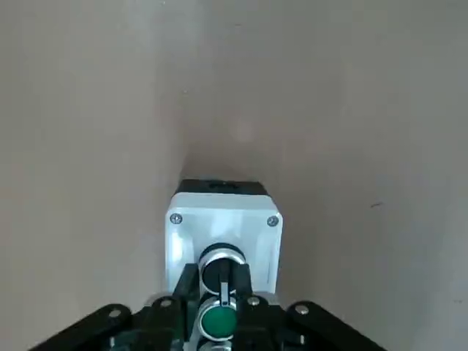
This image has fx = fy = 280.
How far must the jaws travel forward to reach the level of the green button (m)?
0.010 m
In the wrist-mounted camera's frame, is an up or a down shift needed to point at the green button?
down
